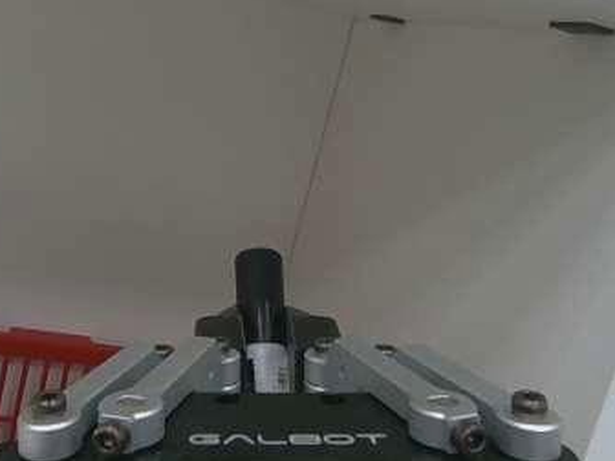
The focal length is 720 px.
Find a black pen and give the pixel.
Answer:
(258, 277)

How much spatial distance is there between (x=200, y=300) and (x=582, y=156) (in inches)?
9.60

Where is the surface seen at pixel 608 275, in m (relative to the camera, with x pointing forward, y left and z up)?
(0.211, -0.084, -0.012)

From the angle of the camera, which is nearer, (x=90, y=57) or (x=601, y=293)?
(x=601, y=293)

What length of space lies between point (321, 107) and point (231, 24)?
70mm

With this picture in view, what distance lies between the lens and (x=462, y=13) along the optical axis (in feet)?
0.858

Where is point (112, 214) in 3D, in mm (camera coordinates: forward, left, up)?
(379, 106, 8)

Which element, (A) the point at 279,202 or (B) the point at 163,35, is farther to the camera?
(A) the point at 279,202

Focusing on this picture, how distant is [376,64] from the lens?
0.363 metres

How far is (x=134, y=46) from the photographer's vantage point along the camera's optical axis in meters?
0.356

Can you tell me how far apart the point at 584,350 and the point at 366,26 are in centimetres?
22.2

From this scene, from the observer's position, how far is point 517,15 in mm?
235

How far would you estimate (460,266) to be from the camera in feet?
0.897

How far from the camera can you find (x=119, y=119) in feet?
1.197

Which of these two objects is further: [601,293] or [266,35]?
[266,35]

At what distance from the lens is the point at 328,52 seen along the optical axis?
1.291 ft

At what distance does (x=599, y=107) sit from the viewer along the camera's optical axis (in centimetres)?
22.3

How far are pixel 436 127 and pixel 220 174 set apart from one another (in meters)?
0.136
